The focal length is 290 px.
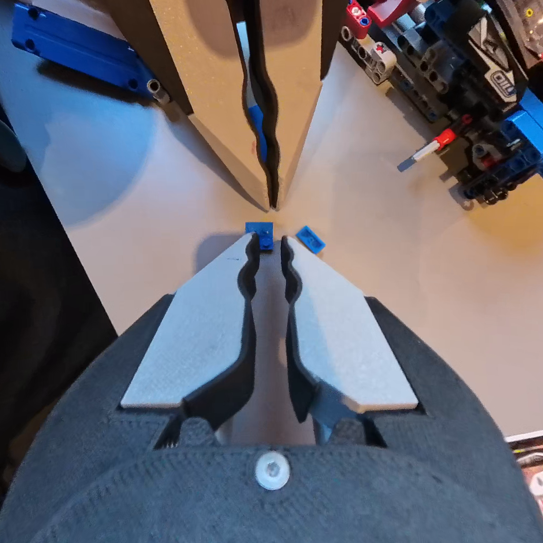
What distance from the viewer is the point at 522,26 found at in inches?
4.49

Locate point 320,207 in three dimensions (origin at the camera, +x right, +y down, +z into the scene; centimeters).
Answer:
(2.9, -3.8, 17.3)

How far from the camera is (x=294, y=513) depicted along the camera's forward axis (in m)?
0.04

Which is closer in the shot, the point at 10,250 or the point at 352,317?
the point at 352,317

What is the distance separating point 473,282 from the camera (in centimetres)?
16.5

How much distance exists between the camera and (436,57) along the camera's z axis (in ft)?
0.51

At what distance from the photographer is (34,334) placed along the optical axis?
17.7 centimetres

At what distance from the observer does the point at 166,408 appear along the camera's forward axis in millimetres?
64

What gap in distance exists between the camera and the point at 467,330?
0.531 feet

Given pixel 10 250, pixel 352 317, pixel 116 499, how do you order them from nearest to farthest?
pixel 116 499
pixel 352 317
pixel 10 250

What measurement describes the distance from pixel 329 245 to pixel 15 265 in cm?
17.4

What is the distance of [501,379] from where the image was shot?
0.16 meters

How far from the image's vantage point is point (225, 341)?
0.259 ft

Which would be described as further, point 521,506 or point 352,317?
point 352,317

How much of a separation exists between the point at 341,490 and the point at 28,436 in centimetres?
26.2

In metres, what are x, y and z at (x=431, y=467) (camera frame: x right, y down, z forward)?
(0.029, 0.036, 0.054)

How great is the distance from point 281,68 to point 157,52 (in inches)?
1.84

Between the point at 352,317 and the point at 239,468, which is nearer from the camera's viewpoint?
the point at 239,468

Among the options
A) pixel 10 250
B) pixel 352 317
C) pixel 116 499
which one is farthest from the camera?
pixel 10 250

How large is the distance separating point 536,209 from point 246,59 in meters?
0.20

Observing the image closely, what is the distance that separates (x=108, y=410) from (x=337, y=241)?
138 mm

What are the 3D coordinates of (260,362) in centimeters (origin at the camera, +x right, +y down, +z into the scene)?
(-0.6, 4.9, 16.2)

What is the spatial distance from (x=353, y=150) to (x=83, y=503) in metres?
0.19
